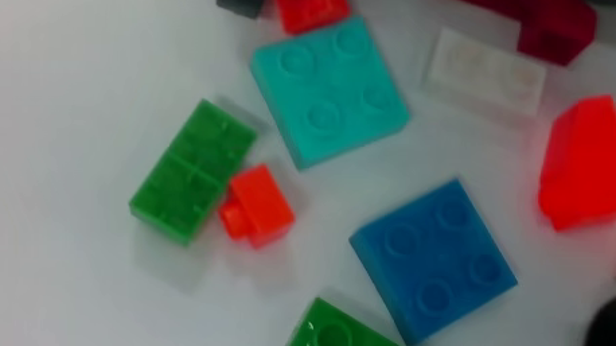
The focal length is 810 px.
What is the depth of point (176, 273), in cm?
19.8
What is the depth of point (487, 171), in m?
0.223
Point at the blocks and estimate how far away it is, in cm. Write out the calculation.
Pixel: (436, 260)
Endpoints: (402, 205), (463, 316)
Span in pixels = √((463 - 402)² + (316 - 205)²) = 127 px
Real span ≈ 3.2 cm
Distance from the camera = focal length × real span / span in pixels = 810 × 3.2 / 127 = 20.4 cm
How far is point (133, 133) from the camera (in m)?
0.204
